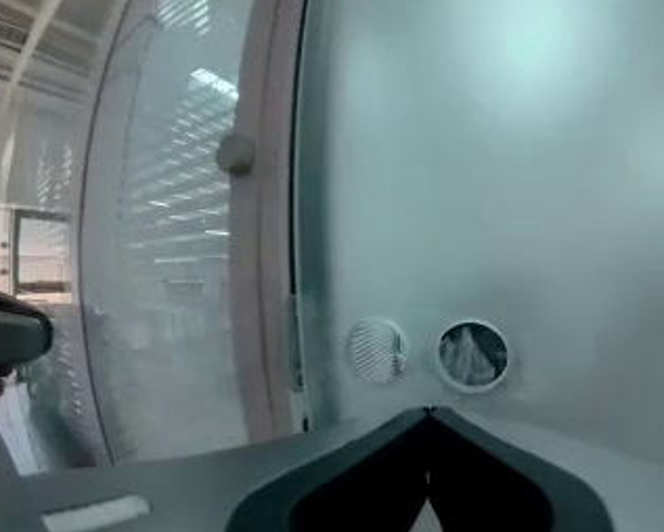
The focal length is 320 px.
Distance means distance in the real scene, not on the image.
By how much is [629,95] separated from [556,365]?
0.18 meters

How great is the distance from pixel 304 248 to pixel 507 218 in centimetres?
14.9

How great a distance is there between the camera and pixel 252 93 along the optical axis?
0.25 meters

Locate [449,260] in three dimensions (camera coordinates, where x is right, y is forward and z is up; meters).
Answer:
(0.072, 0.186, 0.003)

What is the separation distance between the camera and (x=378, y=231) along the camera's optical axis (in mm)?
215

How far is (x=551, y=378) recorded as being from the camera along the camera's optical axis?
0.492ft

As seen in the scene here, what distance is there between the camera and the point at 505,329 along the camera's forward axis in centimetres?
16.6

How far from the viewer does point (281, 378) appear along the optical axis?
0.23 m

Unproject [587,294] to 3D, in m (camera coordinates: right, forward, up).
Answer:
(0.141, 0.138, -0.018)

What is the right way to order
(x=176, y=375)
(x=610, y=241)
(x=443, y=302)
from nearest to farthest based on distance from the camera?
1. (x=610, y=241)
2. (x=443, y=302)
3. (x=176, y=375)

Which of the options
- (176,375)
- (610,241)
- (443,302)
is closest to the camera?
(610,241)

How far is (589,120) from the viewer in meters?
0.13

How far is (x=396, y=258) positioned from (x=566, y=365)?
0.13 meters

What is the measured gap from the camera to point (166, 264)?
1.069 ft

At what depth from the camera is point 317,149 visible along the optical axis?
0.799 feet

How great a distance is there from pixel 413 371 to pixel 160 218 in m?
0.29

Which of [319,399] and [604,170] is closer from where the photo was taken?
[604,170]

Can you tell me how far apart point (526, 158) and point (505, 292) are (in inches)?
3.31

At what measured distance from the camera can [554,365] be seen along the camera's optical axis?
149 mm

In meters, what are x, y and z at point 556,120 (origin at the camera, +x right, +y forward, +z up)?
(0.129, 0.145, 0.090)

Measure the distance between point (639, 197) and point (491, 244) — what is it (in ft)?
0.31

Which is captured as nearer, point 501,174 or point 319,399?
point 501,174

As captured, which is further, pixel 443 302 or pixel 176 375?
pixel 176 375
